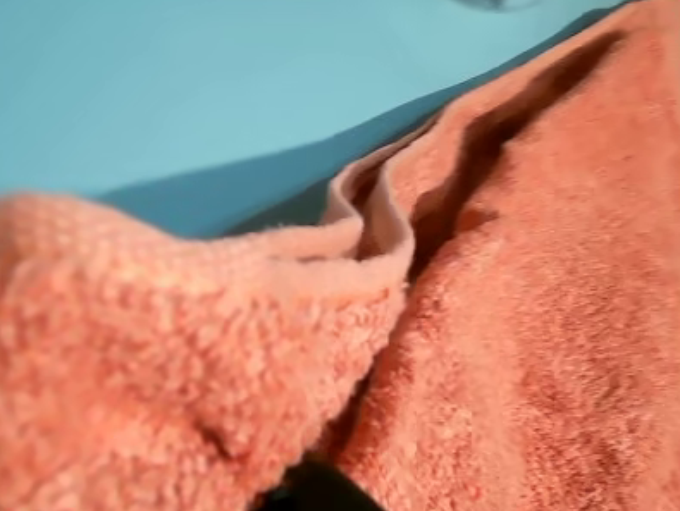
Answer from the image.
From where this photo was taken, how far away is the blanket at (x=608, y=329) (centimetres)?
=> 21.7 centimetres.
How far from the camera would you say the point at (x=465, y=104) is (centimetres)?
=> 24.0 centimetres.
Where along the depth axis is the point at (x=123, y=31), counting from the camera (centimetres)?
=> 21.1 centimetres.
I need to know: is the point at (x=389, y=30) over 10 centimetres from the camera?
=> Yes.
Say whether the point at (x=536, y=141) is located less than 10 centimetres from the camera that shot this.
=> No.
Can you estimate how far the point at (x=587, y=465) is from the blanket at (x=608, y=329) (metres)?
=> 0.048 metres.
